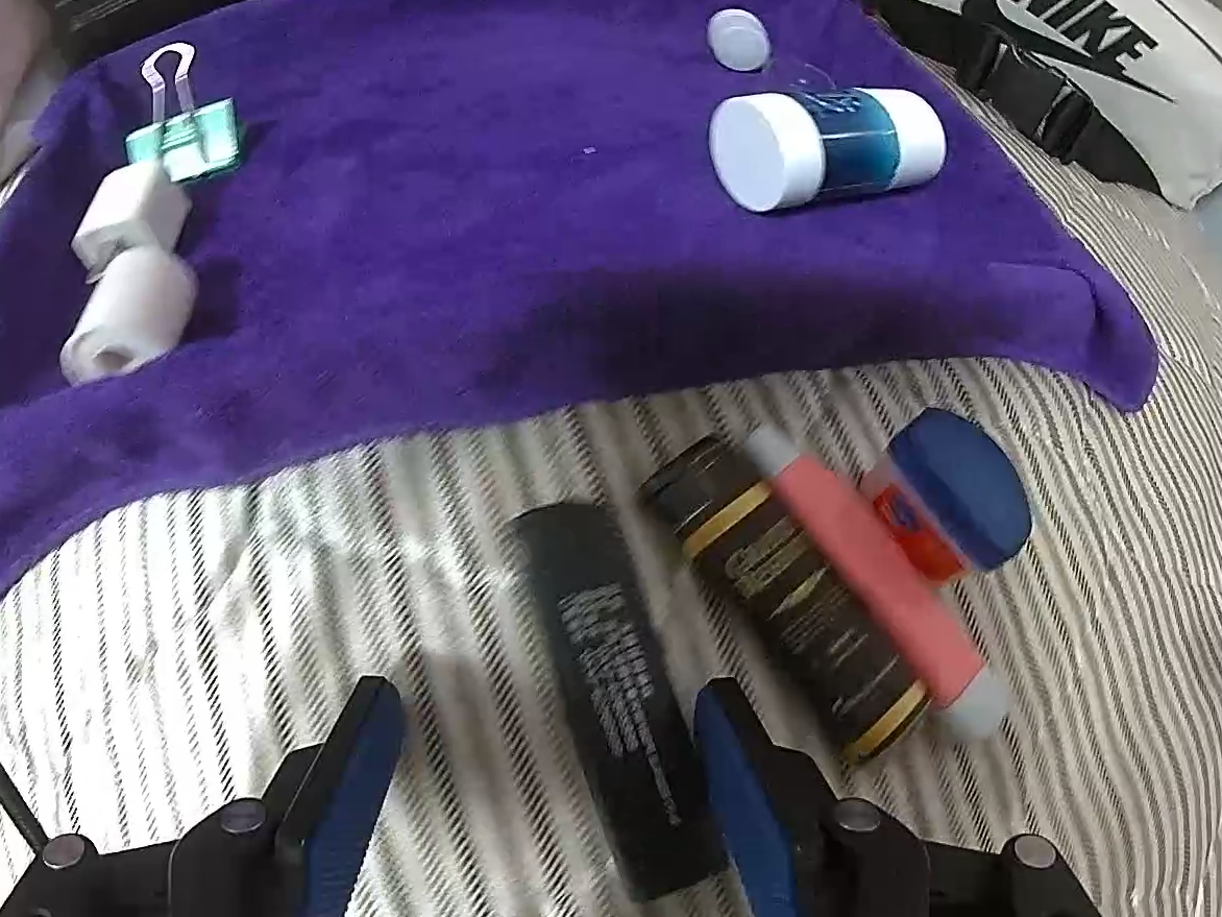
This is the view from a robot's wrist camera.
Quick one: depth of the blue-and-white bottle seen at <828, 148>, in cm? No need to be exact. 14
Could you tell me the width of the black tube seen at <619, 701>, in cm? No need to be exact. 2
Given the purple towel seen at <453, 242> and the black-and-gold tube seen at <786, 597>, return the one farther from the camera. purple towel
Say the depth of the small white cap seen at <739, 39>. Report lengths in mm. 189
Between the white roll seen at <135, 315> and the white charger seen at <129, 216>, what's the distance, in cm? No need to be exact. 5
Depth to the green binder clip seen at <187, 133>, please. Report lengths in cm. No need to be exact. 17
